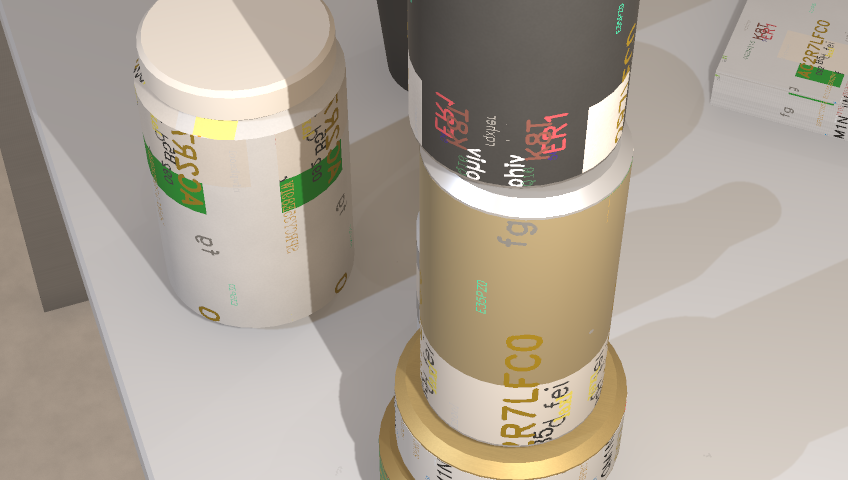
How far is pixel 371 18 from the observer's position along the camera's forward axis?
827 millimetres

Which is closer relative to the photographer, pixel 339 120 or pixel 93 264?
pixel 339 120

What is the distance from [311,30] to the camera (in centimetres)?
60.7

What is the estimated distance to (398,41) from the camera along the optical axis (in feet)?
2.501

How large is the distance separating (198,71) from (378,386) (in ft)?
0.513

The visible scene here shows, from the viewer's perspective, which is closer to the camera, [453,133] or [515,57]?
[515,57]

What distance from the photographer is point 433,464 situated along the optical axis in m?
0.560

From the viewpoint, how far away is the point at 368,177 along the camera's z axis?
74.5cm

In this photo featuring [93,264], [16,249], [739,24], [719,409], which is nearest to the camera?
[719,409]

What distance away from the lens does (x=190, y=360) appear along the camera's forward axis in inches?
26.33

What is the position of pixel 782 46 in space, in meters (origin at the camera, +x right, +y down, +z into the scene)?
(0.177, -0.095, 0.778)

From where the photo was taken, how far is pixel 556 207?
0.465 meters

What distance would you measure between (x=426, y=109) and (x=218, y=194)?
17.8 cm

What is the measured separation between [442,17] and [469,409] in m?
0.162

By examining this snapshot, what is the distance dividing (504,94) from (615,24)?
3.6 centimetres

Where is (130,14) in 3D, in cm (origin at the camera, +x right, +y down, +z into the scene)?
(-15.4, -11.9, 82.9)

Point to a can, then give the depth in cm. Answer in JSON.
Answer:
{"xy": [518, 298], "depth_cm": 49.0}

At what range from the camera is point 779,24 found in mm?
790
